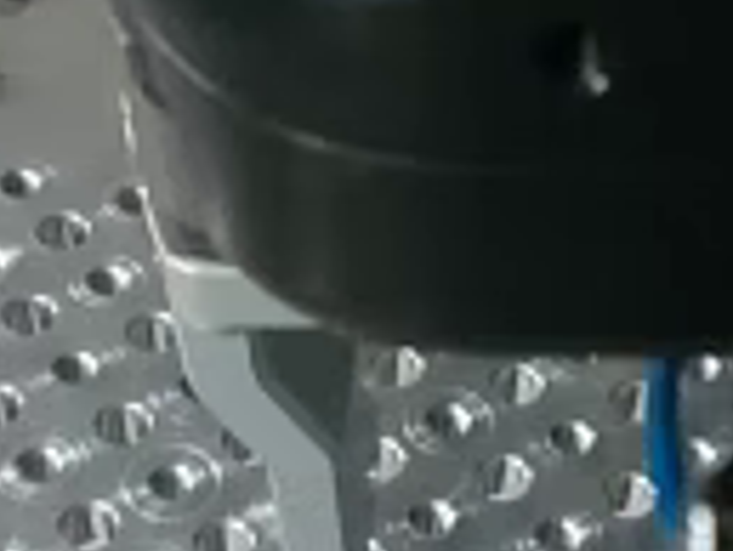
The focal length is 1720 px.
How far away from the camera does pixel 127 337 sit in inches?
11.32

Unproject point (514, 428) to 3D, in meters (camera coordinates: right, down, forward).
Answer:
(0.023, 0.024, 0.275)

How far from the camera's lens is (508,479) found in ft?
0.884

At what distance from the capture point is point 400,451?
0.272m

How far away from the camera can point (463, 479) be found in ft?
0.877

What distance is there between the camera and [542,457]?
0.272 meters

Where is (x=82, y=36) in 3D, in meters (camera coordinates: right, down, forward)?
(-0.053, -0.044, 0.341)

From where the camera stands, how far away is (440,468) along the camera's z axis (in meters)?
0.269

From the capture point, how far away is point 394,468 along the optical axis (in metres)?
0.270

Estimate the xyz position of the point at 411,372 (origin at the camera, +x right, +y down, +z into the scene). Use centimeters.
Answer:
(0.7, 1.6, 28.3)

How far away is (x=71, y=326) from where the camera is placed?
0.289 m

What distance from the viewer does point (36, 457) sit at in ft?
0.886
